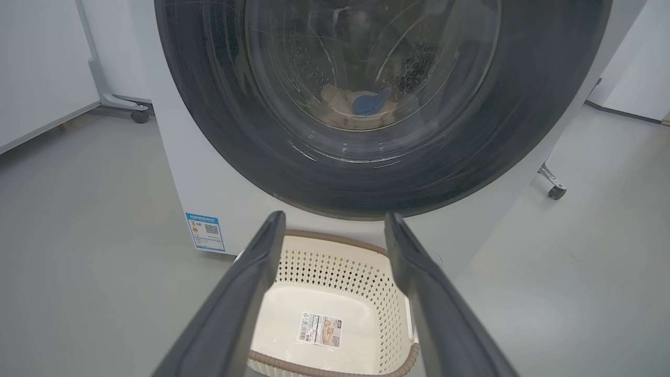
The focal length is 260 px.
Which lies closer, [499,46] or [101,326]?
[499,46]

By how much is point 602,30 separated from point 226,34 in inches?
16.50

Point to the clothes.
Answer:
(366, 102)

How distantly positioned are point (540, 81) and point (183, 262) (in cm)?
73.0

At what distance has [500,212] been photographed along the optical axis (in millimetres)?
444

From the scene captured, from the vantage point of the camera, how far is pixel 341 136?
0.413 m

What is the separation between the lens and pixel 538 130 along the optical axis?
0.308m

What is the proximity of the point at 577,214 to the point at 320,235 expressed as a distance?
1106mm

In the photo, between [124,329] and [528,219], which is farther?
[528,219]

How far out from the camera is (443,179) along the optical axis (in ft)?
1.215

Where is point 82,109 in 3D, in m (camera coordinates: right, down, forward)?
(-1.072, -0.382, 1.027)

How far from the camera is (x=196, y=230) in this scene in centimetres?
54.0

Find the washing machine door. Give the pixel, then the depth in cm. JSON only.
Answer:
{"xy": [523, 131], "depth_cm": 31.9}

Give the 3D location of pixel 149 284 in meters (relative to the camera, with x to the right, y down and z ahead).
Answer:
(-0.400, 0.186, 0.536)

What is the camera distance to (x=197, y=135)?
0.398 metres

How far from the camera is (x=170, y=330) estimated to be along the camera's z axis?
472mm

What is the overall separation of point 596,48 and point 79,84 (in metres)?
1.550

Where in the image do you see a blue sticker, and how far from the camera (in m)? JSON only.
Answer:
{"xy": [205, 231], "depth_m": 0.539}

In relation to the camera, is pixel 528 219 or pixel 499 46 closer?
pixel 499 46

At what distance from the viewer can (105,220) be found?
649mm
